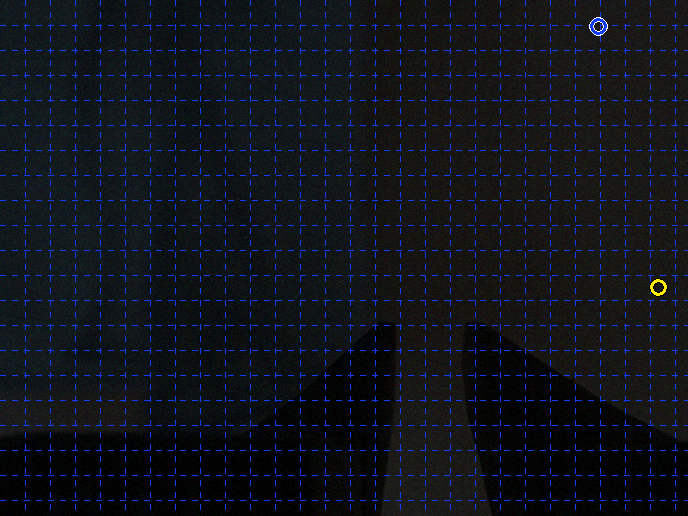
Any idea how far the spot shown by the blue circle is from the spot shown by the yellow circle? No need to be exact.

82 millimetres.

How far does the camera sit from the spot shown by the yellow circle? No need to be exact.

133 millimetres.

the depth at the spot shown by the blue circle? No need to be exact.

134 millimetres.

